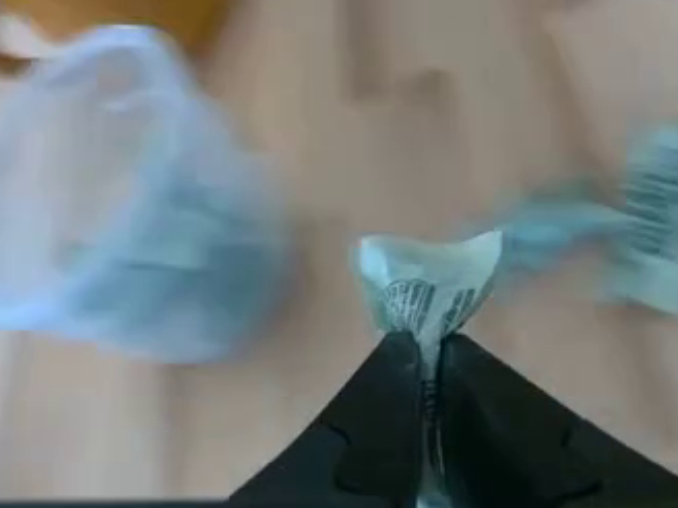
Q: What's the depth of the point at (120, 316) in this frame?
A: approximately 20.6 centimeters
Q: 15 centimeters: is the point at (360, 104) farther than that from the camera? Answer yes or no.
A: yes
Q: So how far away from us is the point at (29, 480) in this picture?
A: approximately 28.0 centimeters
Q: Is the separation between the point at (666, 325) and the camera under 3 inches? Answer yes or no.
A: no
